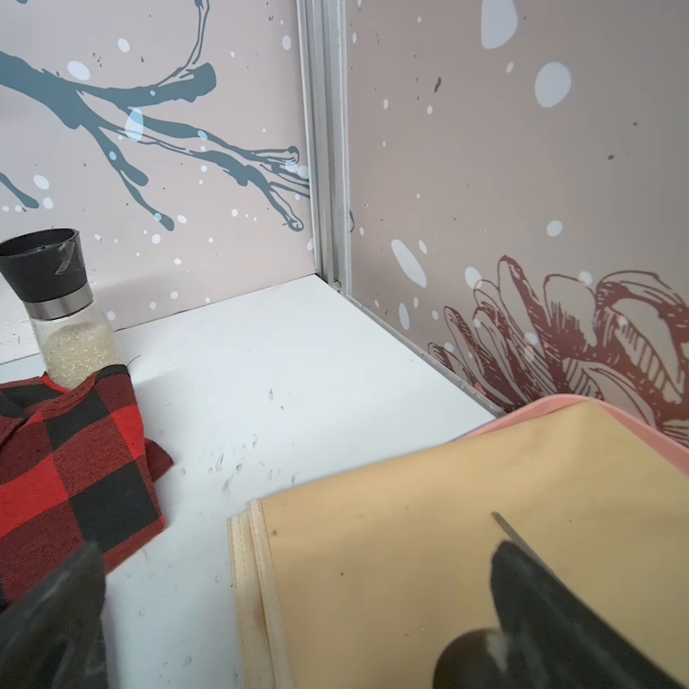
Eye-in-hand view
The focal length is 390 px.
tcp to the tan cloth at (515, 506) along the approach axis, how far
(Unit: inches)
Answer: 3.9
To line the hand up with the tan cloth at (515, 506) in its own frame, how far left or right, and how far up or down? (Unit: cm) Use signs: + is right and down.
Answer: (+12.8, +9.1)
